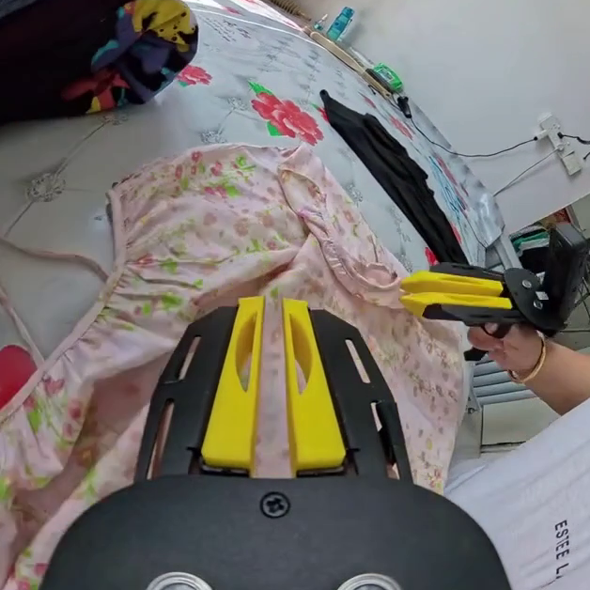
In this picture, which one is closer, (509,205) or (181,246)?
(181,246)

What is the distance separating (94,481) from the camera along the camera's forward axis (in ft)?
0.30

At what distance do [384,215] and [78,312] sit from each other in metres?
0.43

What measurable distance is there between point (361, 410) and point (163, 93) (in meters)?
0.37

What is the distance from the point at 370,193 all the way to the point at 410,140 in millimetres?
650

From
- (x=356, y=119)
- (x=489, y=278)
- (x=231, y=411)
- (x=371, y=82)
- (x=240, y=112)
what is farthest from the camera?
(x=371, y=82)

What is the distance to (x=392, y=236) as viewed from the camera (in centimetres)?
40.0

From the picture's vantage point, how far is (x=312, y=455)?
6.2cm

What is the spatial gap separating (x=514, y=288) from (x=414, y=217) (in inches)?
12.46

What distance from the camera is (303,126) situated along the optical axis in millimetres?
387

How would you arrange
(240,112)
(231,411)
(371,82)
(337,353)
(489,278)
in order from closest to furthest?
(231,411) < (337,353) < (489,278) < (240,112) < (371,82)

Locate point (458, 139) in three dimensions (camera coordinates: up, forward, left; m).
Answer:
(0.830, 1.124, -0.879)

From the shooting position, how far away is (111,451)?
105 mm

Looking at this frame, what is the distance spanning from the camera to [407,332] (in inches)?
12.36

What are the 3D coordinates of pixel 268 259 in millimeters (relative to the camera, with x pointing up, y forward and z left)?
(27, 200, 20)

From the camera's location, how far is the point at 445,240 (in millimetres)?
537

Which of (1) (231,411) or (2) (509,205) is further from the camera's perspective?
(2) (509,205)

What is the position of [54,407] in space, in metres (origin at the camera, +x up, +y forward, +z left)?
(-0.056, 0.092, 0.121)

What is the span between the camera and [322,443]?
6.4cm

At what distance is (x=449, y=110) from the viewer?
1073 mm

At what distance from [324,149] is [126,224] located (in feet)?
1.11

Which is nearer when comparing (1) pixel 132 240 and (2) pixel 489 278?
(1) pixel 132 240

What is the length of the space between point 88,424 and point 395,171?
0.63 meters
